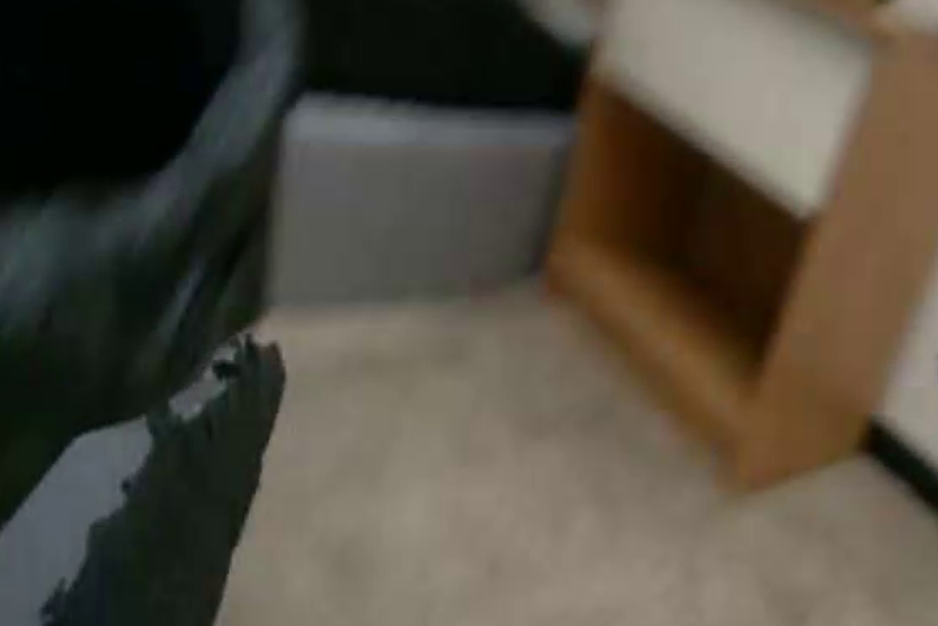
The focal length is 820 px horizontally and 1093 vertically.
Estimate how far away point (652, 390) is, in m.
1.08
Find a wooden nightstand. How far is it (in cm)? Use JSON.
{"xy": [776, 153], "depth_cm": 90.0}
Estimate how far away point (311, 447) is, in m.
0.81
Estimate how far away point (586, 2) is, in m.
1.10
